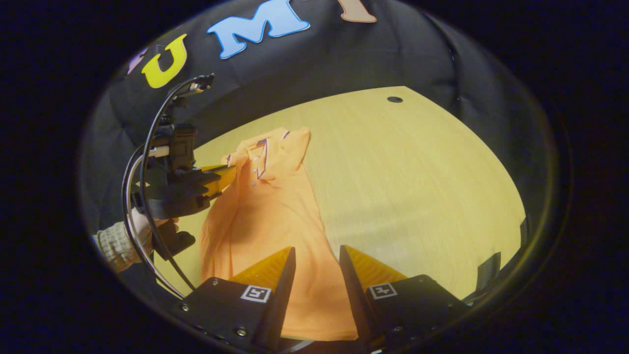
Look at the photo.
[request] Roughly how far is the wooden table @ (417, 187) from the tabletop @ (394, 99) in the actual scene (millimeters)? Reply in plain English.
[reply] Around 386 millimetres.
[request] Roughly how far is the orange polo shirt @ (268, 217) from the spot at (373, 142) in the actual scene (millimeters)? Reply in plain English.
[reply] Around 264 millimetres.
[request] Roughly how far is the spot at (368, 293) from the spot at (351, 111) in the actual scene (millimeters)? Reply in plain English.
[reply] Around 474 millimetres.
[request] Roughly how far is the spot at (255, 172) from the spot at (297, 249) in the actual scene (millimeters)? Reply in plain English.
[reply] Around 222 millimetres.
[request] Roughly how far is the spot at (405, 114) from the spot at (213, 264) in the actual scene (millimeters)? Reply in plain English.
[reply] Around 591 millimetres.
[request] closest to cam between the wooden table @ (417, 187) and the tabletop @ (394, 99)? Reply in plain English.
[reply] Closer: the wooden table
